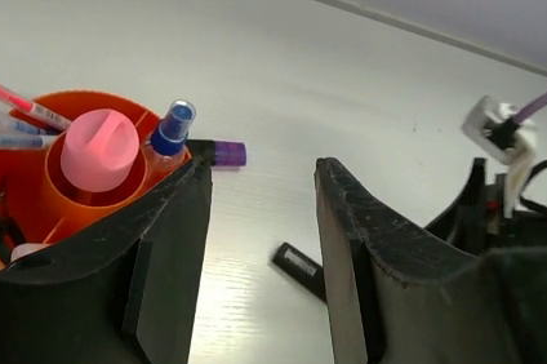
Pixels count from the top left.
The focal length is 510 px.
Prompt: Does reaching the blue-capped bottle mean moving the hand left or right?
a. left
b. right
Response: a.

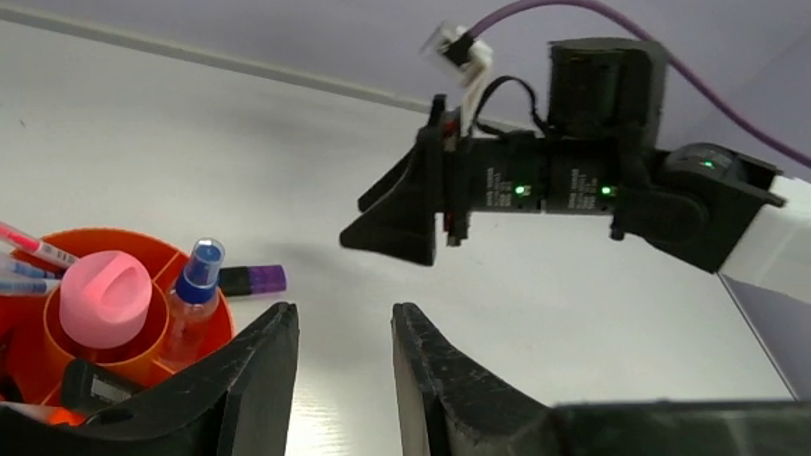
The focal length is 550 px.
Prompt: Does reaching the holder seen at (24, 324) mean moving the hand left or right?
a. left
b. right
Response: a.

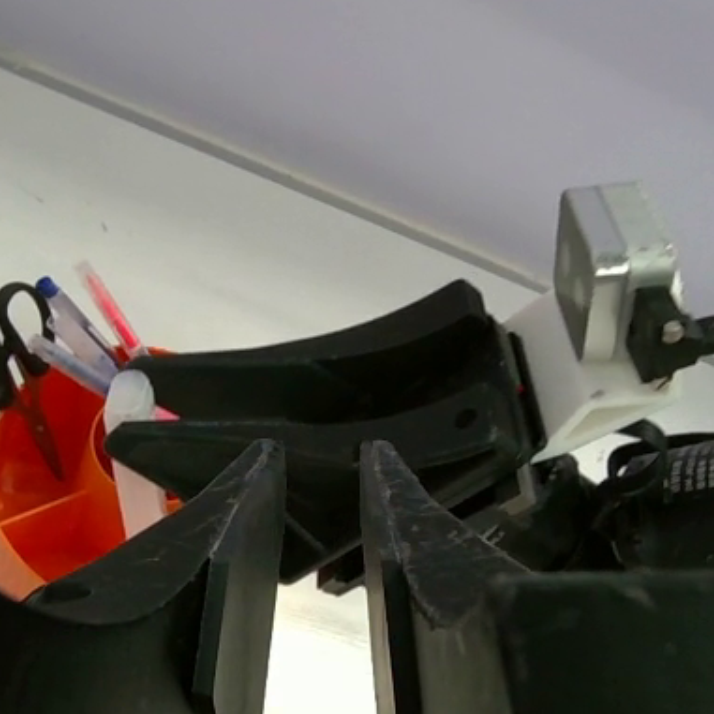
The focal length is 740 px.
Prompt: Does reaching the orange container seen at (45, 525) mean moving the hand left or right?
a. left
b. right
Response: a.

